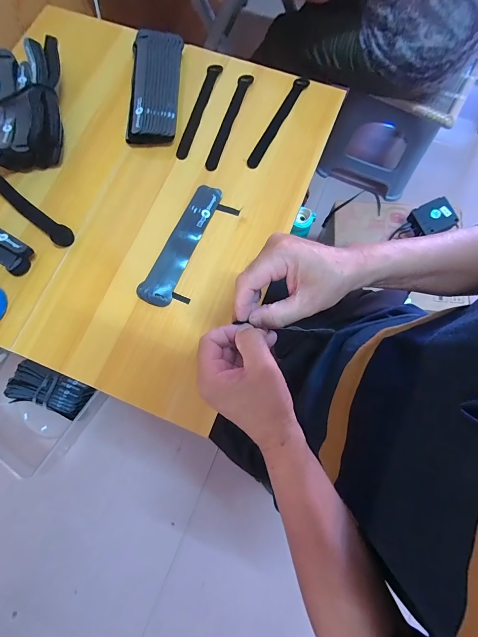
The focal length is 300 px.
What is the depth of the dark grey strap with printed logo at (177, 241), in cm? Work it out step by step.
Edges: (208, 186), (149, 304)
True size: about 19.5 cm
Size in pixels = sqrt((208 - 149)^2 + (304 - 186)^2) = 132 px
Distance from the camera = focal length * true size / size in pixels = 300 * 19.5 / 132 = 44.3 cm
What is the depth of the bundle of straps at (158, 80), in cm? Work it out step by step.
Edges: (159, 31), (149, 146)
True size: about 18.9 cm
Size in pixels = sqrt((159 - 149)^2 + (146 - 31)^2) = 115 px
Distance from the camera = focal length * true size / size in pixels = 300 * 18.9 / 115 = 49.3 cm
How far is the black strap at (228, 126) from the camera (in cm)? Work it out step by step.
Edges: (248, 75), (207, 170)
True size: about 17.3 cm
Size in pixels = sqrt((248 - 207)^2 + (170 - 75)^2) = 103 px
Distance from the camera = focal length * true size / size in pixels = 300 * 17.3 / 103 = 50.4 cm
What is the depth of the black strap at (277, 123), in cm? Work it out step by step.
Edges: (304, 79), (248, 167)
True size: about 17.1 cm
Size in pixels = sqrt((304 - 248)^2 + (167 - 79)^2) = 104 px
Distance from the camera = focal length * true size / size in pixels = 300 * 17.1 / 104 = 49.3 cm
